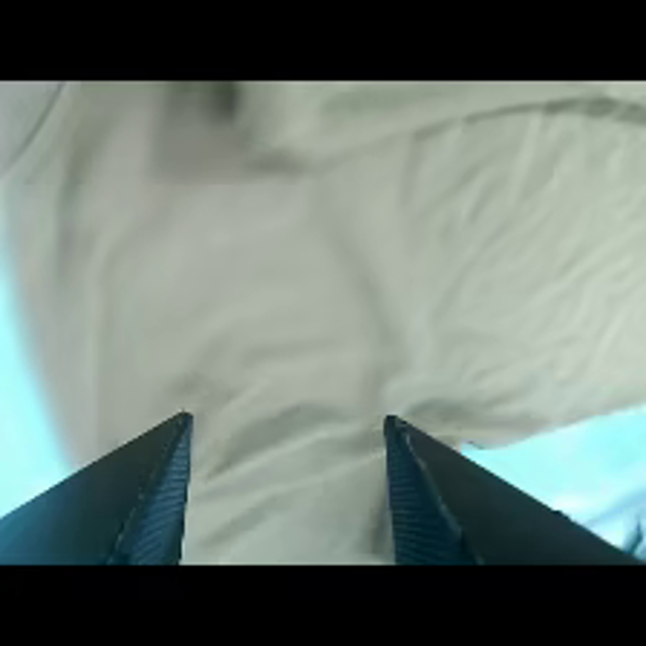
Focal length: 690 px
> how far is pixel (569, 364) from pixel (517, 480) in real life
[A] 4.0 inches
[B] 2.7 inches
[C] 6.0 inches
[A] 4.0 inches
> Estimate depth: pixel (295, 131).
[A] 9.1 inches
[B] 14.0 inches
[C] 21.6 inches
[A] 9.1 inches
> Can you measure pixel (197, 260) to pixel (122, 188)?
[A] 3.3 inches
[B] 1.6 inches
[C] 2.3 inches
[B] 1.6 inches
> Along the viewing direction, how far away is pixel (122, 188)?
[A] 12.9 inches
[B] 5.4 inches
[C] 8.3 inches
[C] 8.3 inches
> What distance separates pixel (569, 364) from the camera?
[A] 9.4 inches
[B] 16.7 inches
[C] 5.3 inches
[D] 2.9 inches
[B] 16.7 inches
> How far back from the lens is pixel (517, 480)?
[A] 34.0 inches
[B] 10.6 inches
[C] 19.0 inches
[C] 19.0 inches
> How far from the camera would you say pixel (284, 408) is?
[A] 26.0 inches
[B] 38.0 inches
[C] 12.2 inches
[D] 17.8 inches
[C] 12.2 inches
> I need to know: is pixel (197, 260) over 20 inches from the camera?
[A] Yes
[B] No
[B] No
